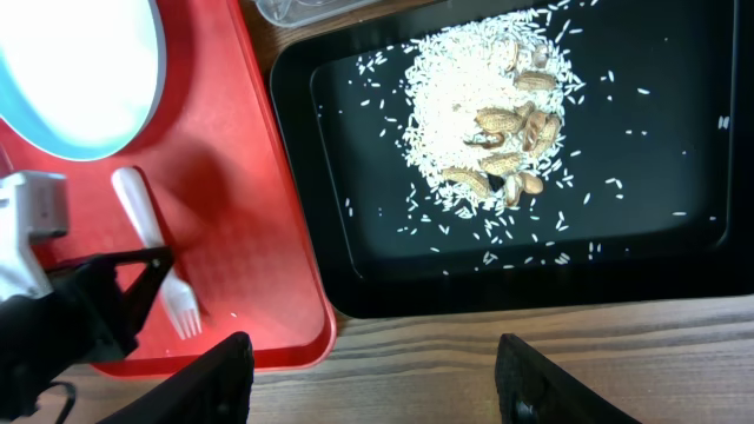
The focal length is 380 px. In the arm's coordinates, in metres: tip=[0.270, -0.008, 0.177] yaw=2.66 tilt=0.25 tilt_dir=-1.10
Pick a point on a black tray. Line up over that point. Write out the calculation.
Black tray: at (672, 257)
Where the gripper would land: (427, 188)
Error right in the picture ≈ 0.159 m
Error up in the picture ≈ -0.036 m
Picture right, in the arm's axes = (cos(yaw), sin(yaw)) = (cos(2.66), sin(2.66)) = (-0.886, 0.463)
Picture up, in the arm's axes = (-sin(yaw), cos(yaw)) = (-0.463, -0.886)
Move = error right × picture right + error up × picture up = 0.159 × (-0.886, 0.463) + (-0.036) × (-0.463, -0.886) = (-0.124, 0.106) m
Target = tip + move = (0.270, -0.008) + (-0.124, 0.106) = (0.146, 0.098) m
Distance to move = √((-0.124)² + 0.106²) = 0.163 m
Lined up before the move (within 0.02 m)? 0.163 ≥ 0.02, so no
